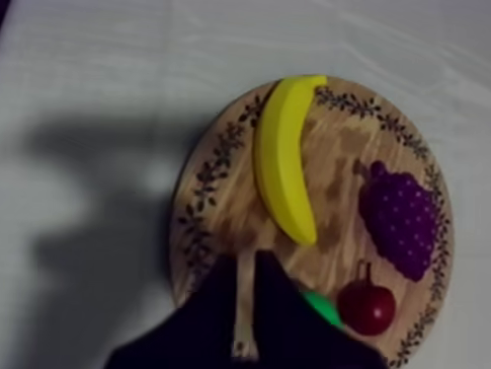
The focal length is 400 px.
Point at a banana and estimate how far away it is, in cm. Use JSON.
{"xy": [279, 174], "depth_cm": 29.1}
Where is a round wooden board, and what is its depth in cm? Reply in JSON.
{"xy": [359, 133], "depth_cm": 36.3}
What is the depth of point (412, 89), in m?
0.407
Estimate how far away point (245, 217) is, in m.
0.313
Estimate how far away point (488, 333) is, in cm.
43.8
